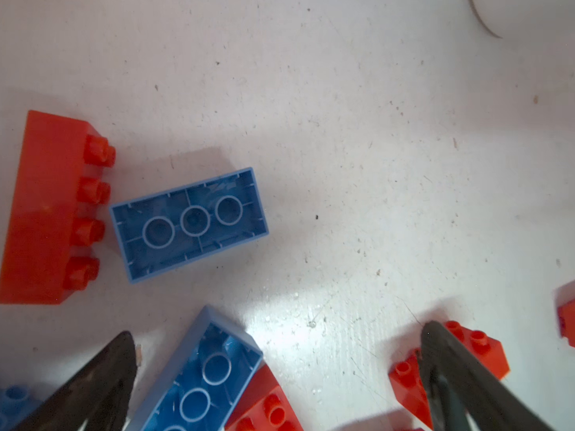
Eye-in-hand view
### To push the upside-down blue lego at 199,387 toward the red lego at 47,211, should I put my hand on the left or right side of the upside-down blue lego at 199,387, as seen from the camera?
right

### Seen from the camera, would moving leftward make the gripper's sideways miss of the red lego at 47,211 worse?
no

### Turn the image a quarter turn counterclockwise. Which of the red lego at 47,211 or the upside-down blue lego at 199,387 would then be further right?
the upside-down blue lego

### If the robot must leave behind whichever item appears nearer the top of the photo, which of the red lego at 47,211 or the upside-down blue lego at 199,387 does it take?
the upside-down blue lego

